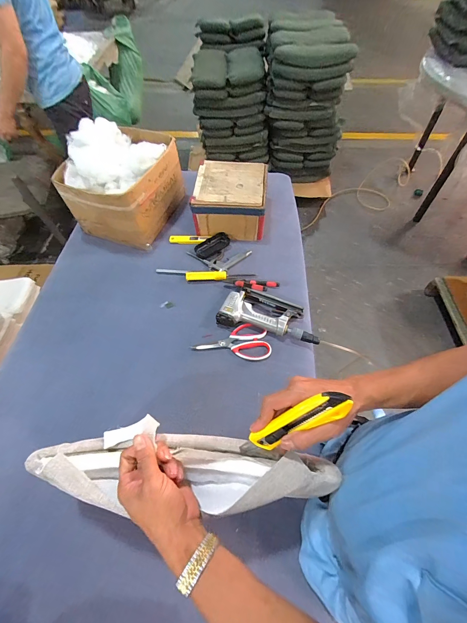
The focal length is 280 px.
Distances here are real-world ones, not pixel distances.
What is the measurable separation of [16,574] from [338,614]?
1.744ft

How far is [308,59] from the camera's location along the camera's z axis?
58.95 inches

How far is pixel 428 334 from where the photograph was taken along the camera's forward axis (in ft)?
4.87

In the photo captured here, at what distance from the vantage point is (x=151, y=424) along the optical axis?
0.37 metres

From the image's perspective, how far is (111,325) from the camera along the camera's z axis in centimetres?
77.1

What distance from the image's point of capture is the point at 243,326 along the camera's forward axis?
0.70m

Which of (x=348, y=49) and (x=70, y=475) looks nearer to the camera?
(x=70, y=475)

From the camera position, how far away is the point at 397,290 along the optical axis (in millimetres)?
1665

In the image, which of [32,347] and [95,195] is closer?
[95,195]

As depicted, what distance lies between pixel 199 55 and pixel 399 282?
1934 mm

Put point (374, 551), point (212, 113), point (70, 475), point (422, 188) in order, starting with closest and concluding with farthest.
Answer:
1. point (374, 551)
2. point (70, 475)
3. point (212, 113)
4. point (422, 188)

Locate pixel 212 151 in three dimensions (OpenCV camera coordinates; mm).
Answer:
(-149, -1118, 1930)

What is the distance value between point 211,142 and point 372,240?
49.74 inches

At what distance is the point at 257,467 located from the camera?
368mm

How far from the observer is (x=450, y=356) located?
359mm

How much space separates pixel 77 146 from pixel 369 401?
0.92m

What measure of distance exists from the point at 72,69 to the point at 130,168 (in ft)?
3.20

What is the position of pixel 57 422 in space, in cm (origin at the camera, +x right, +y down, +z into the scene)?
(-40.0, 25.2, 62.5)

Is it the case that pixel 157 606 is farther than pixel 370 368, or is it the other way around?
pixel 370 368

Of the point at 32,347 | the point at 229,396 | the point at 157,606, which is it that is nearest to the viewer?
the point at 157,606

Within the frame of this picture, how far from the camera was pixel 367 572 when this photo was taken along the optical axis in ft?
0.91

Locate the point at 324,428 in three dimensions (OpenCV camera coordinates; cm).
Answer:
(10.9, 13.9, 32.9)

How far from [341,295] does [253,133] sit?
47.61 inches
